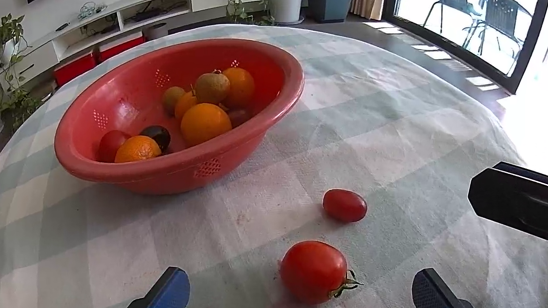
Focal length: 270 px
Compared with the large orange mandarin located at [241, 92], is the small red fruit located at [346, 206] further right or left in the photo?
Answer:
Right
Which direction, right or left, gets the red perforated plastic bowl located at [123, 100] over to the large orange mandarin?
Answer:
Right
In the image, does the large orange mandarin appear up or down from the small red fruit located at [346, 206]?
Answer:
Up
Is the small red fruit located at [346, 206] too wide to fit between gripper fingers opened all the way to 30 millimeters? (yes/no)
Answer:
No
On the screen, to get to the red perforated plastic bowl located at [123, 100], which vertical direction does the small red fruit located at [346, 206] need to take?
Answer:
Up
